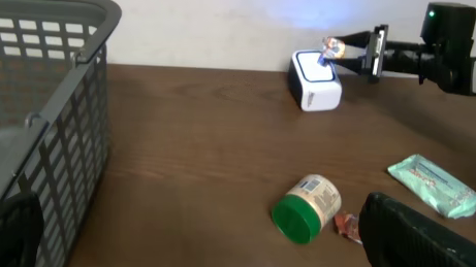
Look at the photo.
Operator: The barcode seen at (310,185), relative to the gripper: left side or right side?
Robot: Confirmed: right.
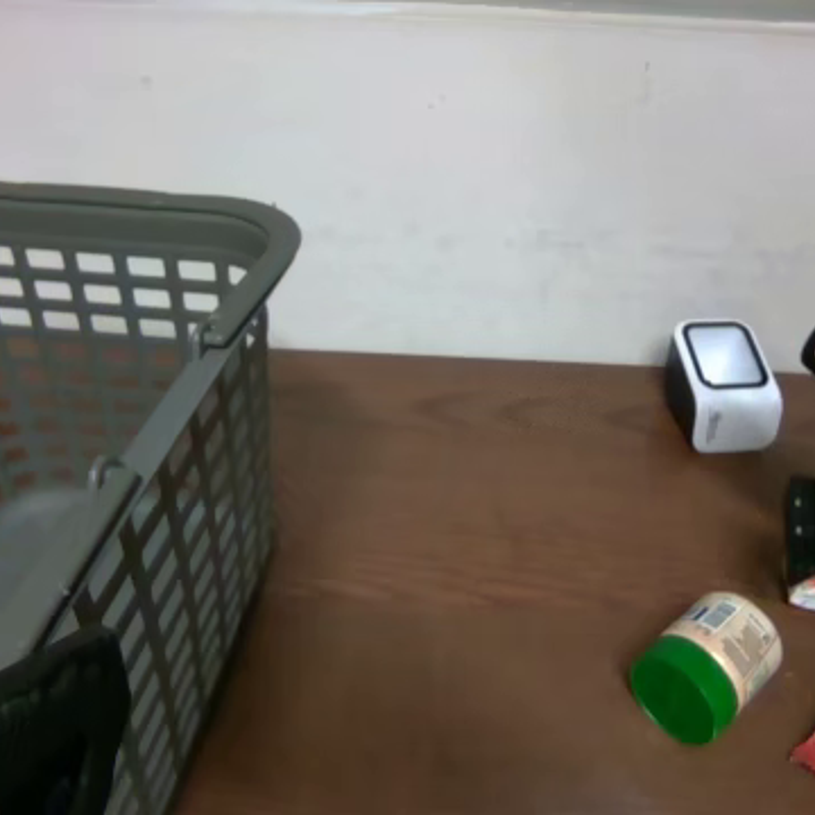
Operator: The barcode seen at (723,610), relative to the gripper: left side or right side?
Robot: Confirmed: right.
